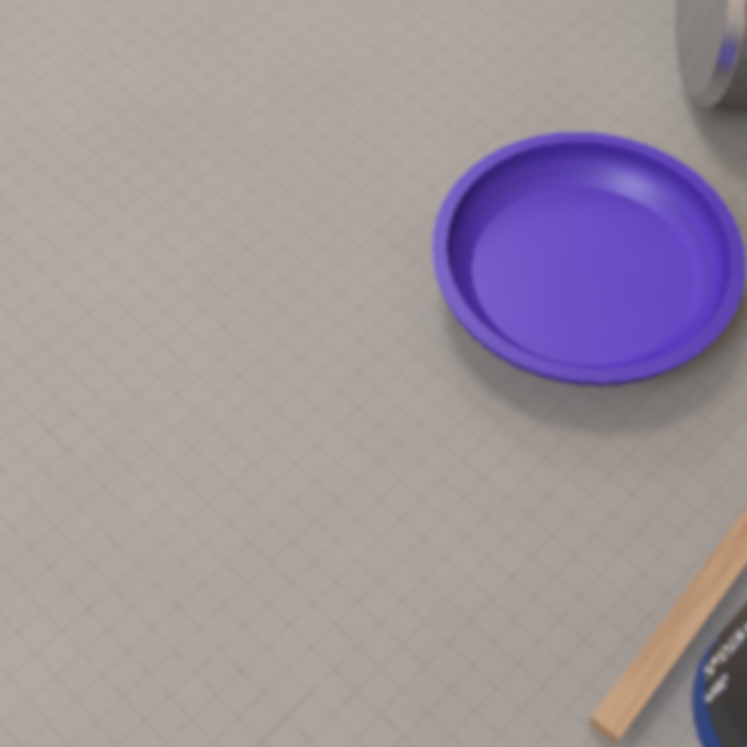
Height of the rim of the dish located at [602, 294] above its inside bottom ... 0.5 inches
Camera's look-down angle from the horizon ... 58°
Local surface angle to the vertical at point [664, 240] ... 89°
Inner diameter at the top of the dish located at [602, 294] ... 3.5 inches
